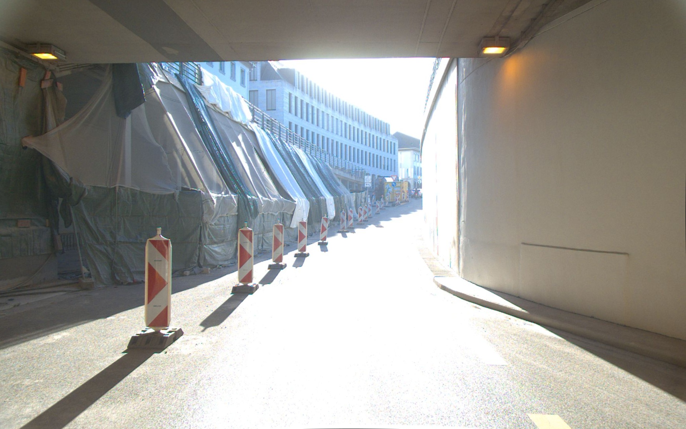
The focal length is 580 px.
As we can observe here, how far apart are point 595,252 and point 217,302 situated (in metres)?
6.19

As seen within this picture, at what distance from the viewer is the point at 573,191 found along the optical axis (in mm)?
8797

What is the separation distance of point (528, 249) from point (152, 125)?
9.98 metres

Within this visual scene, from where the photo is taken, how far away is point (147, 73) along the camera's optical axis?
14.5m

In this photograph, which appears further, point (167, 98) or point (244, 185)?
point (244, 185)

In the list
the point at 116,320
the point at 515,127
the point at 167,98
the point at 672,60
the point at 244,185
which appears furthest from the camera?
the point at 244,185

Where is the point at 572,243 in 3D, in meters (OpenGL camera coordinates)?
(3.34, -0.46, -8.60)

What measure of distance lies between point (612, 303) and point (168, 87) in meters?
13.7

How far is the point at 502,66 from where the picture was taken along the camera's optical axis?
35.2ft

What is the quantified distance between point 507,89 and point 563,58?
161cm

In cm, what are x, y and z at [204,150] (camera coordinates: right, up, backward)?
(-428, 171, -1710)

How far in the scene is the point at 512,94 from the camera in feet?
33.9

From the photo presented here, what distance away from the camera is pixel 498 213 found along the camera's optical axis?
1097 cm

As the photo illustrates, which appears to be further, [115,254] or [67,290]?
[115,254]

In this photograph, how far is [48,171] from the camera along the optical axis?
36.7ft

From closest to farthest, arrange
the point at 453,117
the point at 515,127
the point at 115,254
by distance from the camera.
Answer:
1. the point at 515,127
2. the point at 115,254
3. the point at 453,117

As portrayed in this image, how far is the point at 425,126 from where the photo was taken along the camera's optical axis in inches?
984

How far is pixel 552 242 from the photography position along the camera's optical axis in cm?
927

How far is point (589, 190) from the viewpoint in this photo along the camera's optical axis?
8447 millimetres

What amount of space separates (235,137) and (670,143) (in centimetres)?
1777

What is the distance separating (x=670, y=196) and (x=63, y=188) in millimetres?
10712

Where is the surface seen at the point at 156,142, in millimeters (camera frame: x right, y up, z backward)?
(-4902, 1661, -14698)
